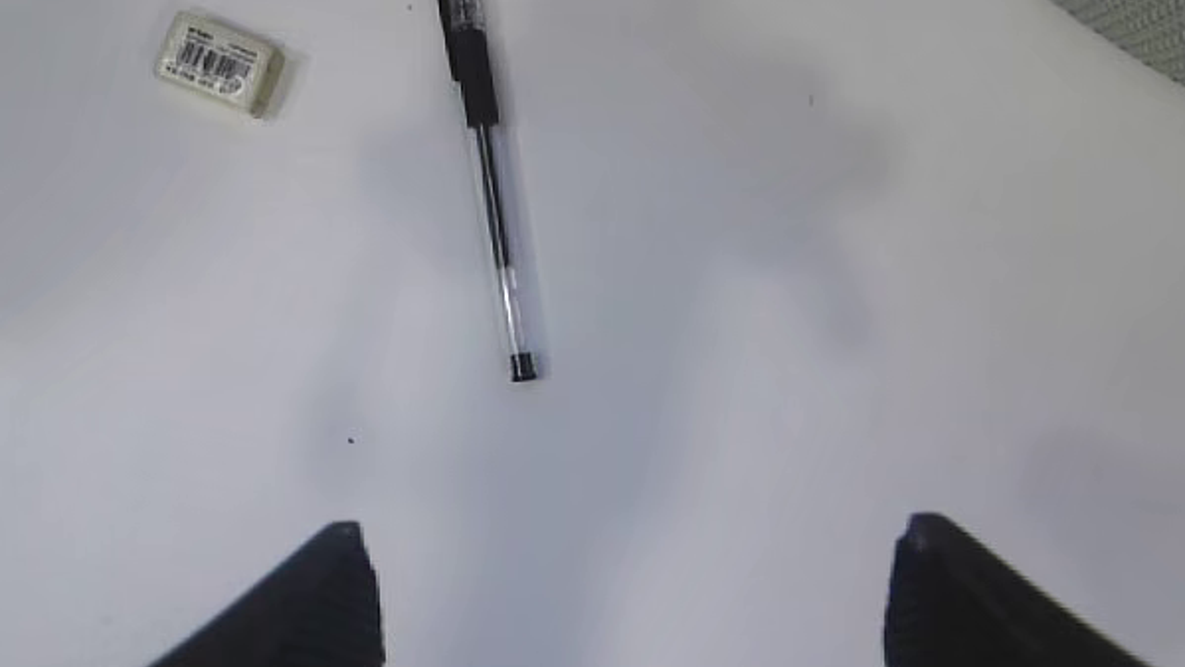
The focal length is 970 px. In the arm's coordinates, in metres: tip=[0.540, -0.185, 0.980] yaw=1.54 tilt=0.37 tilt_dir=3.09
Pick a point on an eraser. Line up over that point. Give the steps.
Eraser: at (220, 64)
Where the gripper would land: (612, 391)
Gap right in the image ≈ -0.122 m
Gap up in the image ≈ 0.103 m
Image right, in the arm's axes = (cos(yaw), sin(yaw)) = (cos(1.54), sin(1.54)) = (0.031, 1.000)
Image up, in the arm's axes = (-sin(yaw), cos(yaw)) = (-1.000, 0.031)
Move = gap right × image right + gap up × image up = -0.122 × (0.031, 1.000) + 0.103 × (-1.000, 0.031) = (-0.107, -0.119) m
New position = tip + move = (0.540, -0.185) + (-0.107, -0.119) = (0.433, -0.304) m
Distance to move = √((-0.107)² + (-0.119)²) = 0.160 m
Lined up already (within 0.02 m)? 0.160 ≥ 0.02, so no
